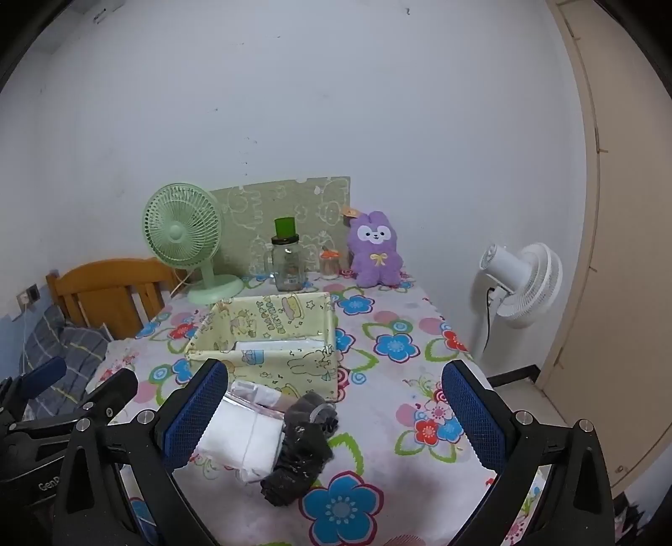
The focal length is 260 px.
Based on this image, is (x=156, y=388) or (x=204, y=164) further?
(x=204, y=164)

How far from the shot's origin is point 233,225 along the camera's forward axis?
0.739 metres

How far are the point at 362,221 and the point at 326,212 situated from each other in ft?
0.372

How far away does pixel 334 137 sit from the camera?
64.9 cm

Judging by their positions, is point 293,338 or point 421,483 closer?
point 421,483

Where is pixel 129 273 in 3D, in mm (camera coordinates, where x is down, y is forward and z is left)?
(-53, 733, 756)

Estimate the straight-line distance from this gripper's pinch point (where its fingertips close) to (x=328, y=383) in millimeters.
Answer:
204

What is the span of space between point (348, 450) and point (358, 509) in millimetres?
80

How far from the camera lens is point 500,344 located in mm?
993

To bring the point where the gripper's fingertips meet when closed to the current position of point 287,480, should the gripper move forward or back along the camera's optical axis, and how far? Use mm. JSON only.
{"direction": "forward", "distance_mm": 75}

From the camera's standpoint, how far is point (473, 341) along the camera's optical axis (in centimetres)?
96.3

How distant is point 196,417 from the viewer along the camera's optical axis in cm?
7.5

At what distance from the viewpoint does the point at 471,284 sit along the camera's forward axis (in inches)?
33.68

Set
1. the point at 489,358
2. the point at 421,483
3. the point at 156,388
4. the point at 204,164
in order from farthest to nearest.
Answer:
the point at 489,358, the point at 204,164, the point at 156,388, the point at 421,483

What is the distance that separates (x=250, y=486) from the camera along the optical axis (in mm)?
212

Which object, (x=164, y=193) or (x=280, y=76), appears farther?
(x=280, y=76)

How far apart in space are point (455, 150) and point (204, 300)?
34.16 inches

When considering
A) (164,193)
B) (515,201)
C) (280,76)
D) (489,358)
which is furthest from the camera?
(489,358)

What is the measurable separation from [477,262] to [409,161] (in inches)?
16.86

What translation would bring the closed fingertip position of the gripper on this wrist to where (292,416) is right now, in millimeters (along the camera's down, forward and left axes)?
(116, 149, 50)

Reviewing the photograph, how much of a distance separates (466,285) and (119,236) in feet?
4.253

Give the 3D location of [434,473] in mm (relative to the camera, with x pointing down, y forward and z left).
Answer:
(205, 215, -110)

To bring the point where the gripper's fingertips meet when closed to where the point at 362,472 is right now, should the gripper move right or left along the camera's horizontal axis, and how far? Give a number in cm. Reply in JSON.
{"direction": "right", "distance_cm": 3.0}

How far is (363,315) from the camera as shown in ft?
1.781

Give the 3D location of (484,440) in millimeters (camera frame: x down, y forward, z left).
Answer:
(52, 66, -51)

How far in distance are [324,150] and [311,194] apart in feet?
0.449

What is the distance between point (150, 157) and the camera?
0.610 meters
